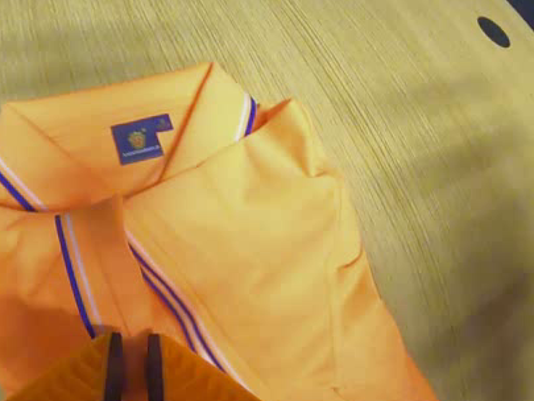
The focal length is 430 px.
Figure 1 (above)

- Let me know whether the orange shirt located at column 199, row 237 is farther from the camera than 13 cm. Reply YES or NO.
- YES
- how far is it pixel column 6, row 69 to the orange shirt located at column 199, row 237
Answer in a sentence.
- The distance is about 20.6 cm.
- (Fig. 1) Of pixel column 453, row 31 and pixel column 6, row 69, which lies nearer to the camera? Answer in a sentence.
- It looks like pixel column 6, row 69 is nearer.
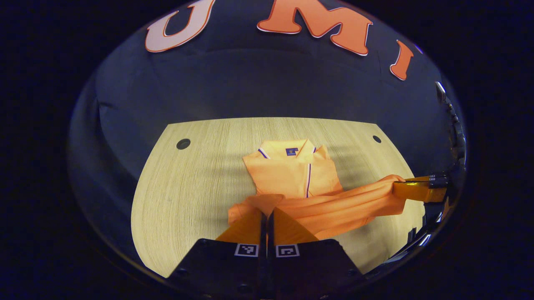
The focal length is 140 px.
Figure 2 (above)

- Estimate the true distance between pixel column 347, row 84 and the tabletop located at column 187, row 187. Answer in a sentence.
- I'd say 61.8 cm.
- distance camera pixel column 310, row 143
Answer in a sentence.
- It's 43.6 cm away.
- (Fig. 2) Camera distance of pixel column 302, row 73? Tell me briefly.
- Roughly 32.4 cm from the viewpoint.
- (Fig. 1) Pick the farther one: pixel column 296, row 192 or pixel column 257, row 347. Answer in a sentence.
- The more distant is pixel column 296, row 192.
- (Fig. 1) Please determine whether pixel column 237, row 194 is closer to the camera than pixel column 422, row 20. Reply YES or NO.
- YES
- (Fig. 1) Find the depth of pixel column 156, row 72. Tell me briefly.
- Approximately 28.0 cm.
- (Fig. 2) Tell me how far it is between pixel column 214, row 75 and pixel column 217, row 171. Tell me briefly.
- roughly 34.5 cm
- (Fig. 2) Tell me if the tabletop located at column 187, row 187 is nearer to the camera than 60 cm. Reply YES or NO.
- YES
